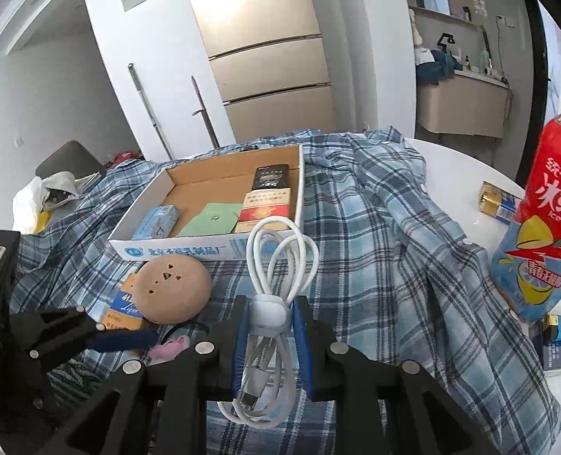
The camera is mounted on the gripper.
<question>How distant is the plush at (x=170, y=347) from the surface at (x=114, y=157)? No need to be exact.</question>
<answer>Just about 352 cm.</answer>
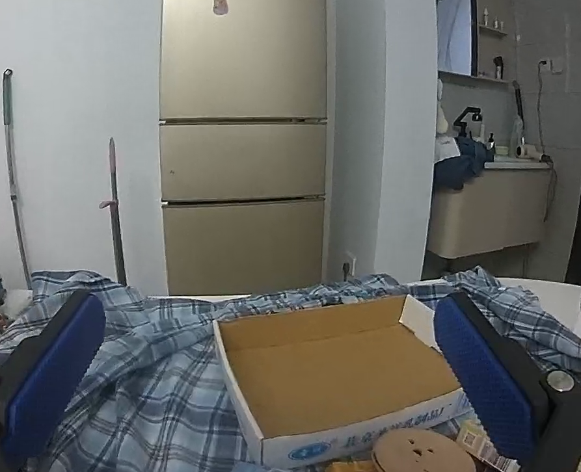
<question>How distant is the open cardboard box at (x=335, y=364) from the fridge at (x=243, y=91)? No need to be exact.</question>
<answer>Just about 93 cm.</answer>
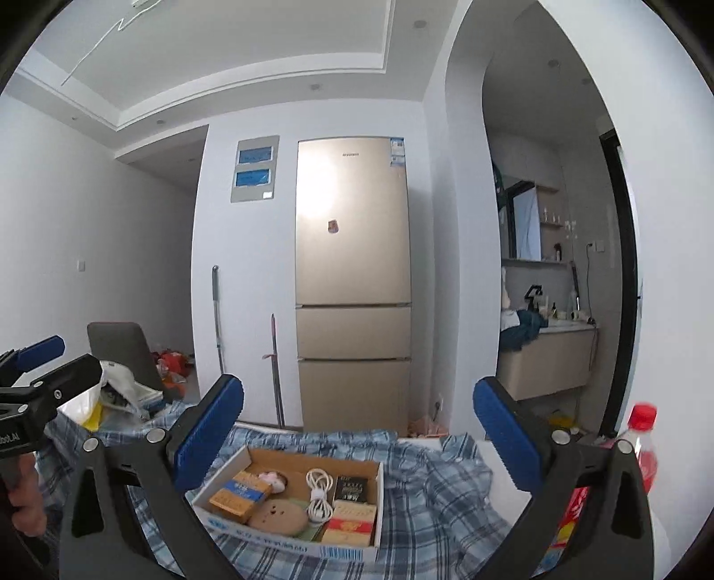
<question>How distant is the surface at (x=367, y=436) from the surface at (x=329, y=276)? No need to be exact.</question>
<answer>Just about 79 cm.</answer>
